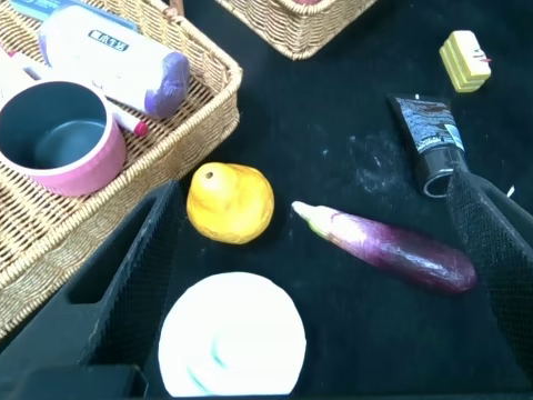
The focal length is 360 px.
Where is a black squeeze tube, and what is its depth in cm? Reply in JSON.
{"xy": [432, 137], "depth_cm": 35.2}
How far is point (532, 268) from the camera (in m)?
0.081
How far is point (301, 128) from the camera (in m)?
0.379
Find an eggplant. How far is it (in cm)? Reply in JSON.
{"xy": [402, 251], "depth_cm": 30.5}
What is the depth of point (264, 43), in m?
0.415
